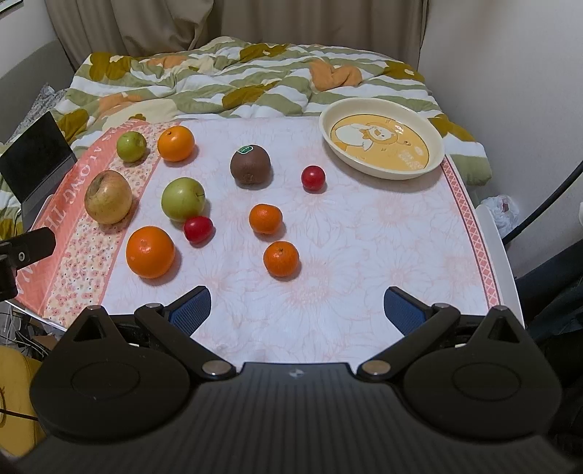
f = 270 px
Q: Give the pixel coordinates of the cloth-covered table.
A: <364, 255>
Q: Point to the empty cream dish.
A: <382, 142>
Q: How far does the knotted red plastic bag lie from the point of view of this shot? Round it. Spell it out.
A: Can't see any knotted red plastic bag.
